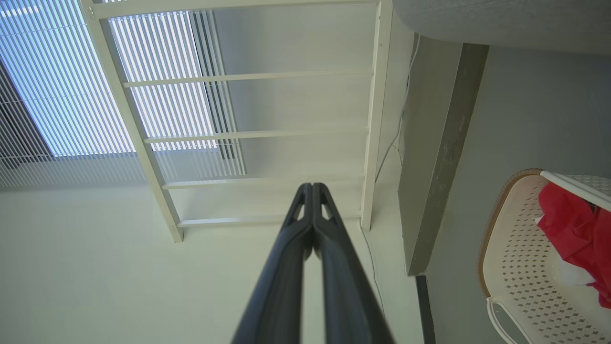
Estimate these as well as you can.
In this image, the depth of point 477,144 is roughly 648 mm.
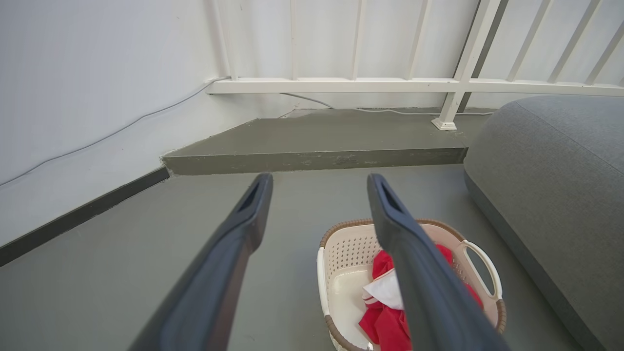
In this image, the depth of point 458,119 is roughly 991 mm.
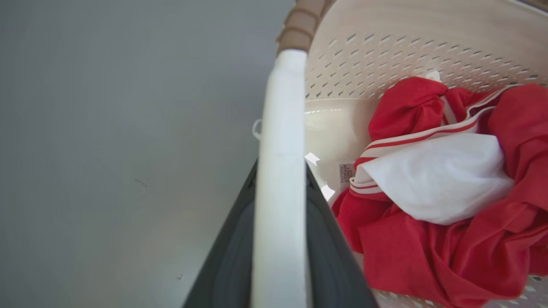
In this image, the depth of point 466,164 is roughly 131 mm.
